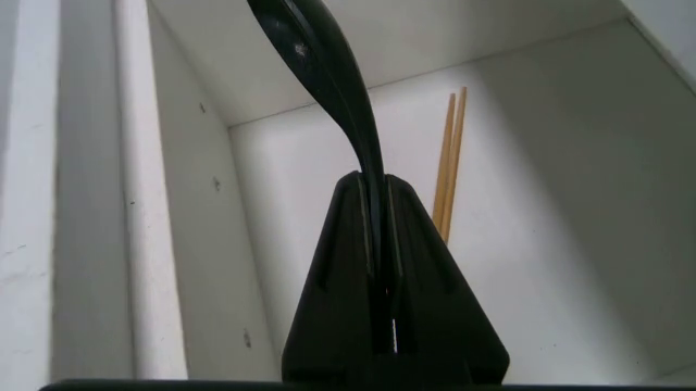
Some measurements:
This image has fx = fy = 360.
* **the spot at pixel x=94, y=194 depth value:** 138 millimeters
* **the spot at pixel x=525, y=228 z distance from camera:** 251 millimeters
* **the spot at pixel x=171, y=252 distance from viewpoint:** 148 millimeters
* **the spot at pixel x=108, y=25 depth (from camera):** 193 millimeters
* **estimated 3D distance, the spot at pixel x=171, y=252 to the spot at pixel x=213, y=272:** 40 millimeters
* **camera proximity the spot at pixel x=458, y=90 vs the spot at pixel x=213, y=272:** The spot at pixel x=213, y=272
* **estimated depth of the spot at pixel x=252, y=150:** 312 millimeters
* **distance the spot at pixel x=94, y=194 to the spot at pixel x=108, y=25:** 113 millimeters
